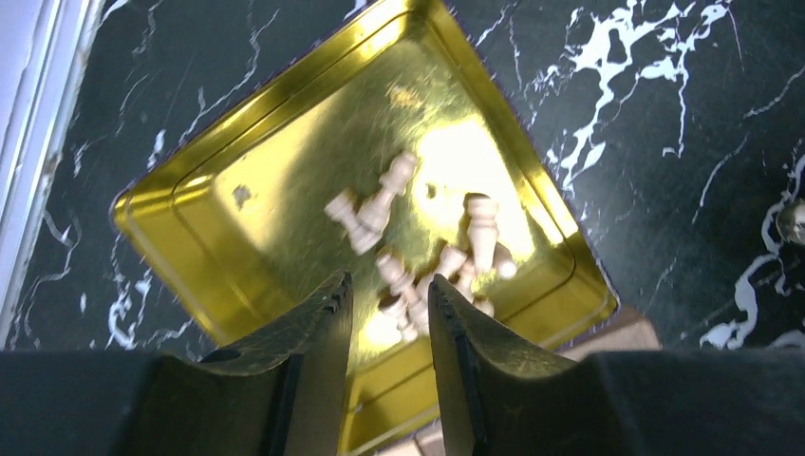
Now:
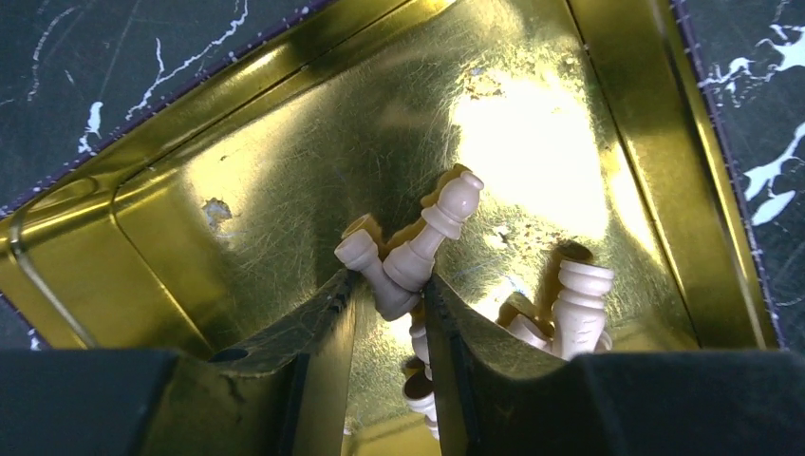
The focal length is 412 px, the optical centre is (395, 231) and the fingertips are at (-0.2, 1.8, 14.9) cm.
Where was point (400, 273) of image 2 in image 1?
[368, 221]
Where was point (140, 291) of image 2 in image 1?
[195, 250]
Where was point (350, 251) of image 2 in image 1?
[333, 207]
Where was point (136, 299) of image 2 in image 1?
[194, 254]
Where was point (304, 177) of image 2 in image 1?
[297, 165]
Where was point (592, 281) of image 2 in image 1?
[485, 208]
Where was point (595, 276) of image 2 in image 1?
[487, 205]
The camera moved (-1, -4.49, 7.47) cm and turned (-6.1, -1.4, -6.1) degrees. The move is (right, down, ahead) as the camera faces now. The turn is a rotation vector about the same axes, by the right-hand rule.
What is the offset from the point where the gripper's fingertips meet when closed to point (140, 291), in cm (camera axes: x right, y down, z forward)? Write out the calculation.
Match in image 1: (195, 250)
Lens distortion: small
Without the rotation = (195, 250) rotated by (6.1, 1.4, 6.1) degrees = (208, 186)
Parallax in y = 186 - 291 = -105 px
Pixels from centre = 186 - 231 = -45 px
Depth = (focal length * move down - pixels from centre * move ahead) / parallax = (412 * (-4.49) - (-45) * 7.47) / (-105) = (-1849.88 - (-336.15)) / (-105) = -1513.73 / (-105) = 14.4 cm
Right of the camera = (x - centre x) * depth / focal length = (140 - 395) * 14.4 / 412 = -8.9 cm
Down from the camera = (y - centre y) * depth / focal length = (291 - 231) * 14.4 / 412 = 2.1 cm
From the fingertips = (right, down, depth) - fingertips = (-8.9, 2.1, 14.4) - (-0.2, 1.8, 14.9) = (-8.7, 0.3, -0.5) cm
Between the fingers? no
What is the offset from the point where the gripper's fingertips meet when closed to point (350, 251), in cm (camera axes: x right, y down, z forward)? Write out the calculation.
Match in image 1: (333, 207)
Lens distortion: small
Without the rotation = (333, 207) rotated by (6.1, 1.4, 6.1) degrees = (348, 157)
Parallax in y = 157 - 251 = -94 px
Pixels from centre = 157 - 231 = -74 px
Depth = (focal length * move down - pixels from centre * move ahead) / parallax = (412 * (-4.49) - (-74) * 7.47) / (-94) = (-1849.88 - (-552.78)) / (-94) = -1297.1 / (-94) = 13.8 cm
Right of the camera = (x - centre x) * depth / focal length = (350 - 395) * 13.8 / 412 = -1.5 cm
Down from the camera = (y - centre y) * depth / focal length = (251 - 231) * 13.8 / 412 = 0.7 cm
From the fingertips = (right, down, depth) - fingertips = (-1.5, 0.7, 13.8) - (-0.2, 1.8, 14.9) = (-1.3, -1.1, -1.1) cm
Between the fingers? maybe
